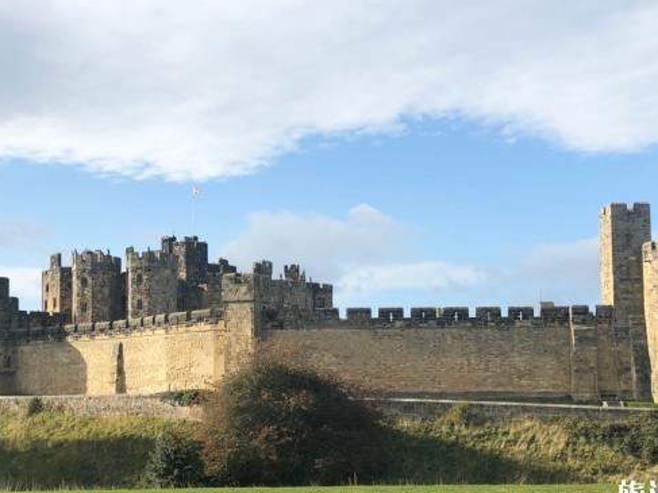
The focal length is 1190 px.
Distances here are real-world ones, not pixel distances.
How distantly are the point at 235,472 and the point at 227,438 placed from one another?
1156mm

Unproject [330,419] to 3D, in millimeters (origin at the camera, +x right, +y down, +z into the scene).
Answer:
(43, 5634, 38734)

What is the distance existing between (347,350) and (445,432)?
9183mm

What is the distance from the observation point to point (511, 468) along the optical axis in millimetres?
39078

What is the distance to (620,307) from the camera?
46936 mm

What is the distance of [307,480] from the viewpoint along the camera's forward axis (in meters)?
36.6

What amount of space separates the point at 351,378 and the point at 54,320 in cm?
2581

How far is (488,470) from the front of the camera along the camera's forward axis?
3925cm

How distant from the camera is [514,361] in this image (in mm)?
48410

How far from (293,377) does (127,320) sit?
20.3m

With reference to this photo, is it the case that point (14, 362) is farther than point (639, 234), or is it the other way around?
point (14, 362)

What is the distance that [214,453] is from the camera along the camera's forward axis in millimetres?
37647

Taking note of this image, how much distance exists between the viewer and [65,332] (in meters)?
62.4

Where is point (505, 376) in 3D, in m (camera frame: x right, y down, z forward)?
(7.19, 5.27, 48.44)

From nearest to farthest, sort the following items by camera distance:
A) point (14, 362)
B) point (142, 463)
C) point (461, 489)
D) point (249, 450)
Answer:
point (461, 489)
point (249, 450)
point (142, 463)
point (14, 362)

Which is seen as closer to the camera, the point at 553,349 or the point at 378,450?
the point at 378,450

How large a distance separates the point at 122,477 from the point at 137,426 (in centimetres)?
391

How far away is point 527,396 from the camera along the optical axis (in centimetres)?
4792

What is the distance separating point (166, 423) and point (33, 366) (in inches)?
788

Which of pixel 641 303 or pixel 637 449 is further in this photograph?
pixel 641 303

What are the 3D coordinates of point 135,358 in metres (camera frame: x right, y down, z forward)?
(-9.35, 5.43, 57.37)

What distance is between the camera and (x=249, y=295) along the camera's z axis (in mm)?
49521

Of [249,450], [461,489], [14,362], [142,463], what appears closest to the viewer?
[461,489]
